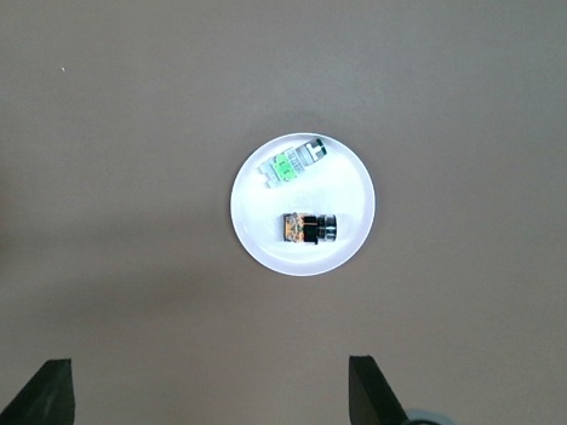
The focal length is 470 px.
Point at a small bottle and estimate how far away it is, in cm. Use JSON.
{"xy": [302, 227], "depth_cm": 59.1}
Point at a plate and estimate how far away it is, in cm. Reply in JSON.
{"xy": [333, 187], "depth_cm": 61.2}
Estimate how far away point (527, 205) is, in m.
0.611
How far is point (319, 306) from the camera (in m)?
0.629
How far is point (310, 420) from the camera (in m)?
0.646
